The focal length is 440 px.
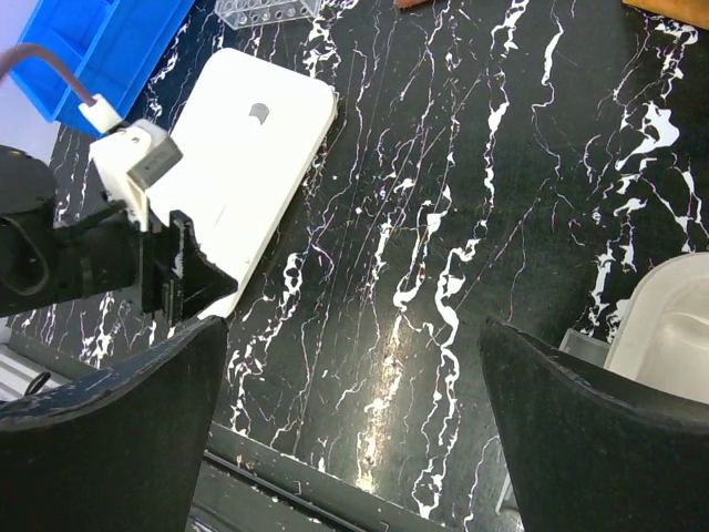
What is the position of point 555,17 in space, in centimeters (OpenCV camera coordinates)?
(17.5, -22.5, 38.1)

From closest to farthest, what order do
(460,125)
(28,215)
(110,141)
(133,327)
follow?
1. (28,215)
2. (110,141)
3. (460,125)
4. (133,327)

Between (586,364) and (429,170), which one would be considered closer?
(586,364)

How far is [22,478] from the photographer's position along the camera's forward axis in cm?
5.8

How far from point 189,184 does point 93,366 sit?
28.5 cm

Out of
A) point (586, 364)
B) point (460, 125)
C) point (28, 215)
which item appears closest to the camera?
point (586, 364)

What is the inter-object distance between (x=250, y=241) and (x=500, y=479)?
34.1 cm

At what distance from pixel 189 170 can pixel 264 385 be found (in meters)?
0.29

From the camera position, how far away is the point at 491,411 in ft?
1.17

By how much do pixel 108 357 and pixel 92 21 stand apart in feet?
1.75

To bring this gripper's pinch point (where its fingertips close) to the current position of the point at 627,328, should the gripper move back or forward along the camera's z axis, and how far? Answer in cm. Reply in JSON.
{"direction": "forward", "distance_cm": 4.9}

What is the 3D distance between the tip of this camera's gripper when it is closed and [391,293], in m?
0.26

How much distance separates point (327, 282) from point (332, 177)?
0.365ft

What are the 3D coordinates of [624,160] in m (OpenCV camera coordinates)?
(0.210, -0.088, 0.340)

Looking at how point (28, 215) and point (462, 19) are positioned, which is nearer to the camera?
point (28, 215)

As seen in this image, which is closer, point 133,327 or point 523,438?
point 523,438

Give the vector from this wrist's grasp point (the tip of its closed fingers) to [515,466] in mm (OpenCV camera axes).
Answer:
(44, 33, -34)

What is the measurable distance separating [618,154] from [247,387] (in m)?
0.41

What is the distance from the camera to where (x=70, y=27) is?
2.198 feet

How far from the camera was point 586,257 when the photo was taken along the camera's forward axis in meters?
0.34

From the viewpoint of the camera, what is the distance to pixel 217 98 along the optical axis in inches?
21.61

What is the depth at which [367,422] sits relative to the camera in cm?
40.2

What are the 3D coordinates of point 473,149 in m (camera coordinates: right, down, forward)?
(0.105, -0.111, 0.396)

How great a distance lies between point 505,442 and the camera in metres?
0.12

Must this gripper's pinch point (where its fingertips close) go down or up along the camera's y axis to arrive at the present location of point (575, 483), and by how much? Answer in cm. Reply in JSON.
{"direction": "down", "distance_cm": 2.2}

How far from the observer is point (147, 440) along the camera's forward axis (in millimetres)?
92

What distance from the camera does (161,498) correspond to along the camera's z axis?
98 millimetres
